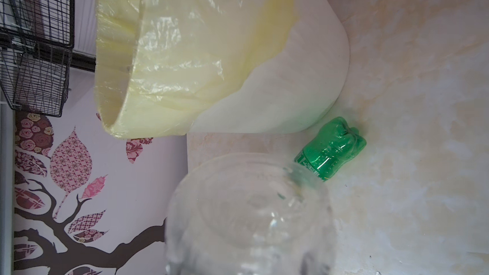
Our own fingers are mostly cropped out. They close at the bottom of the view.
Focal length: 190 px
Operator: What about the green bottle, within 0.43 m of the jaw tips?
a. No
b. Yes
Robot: b. Yes
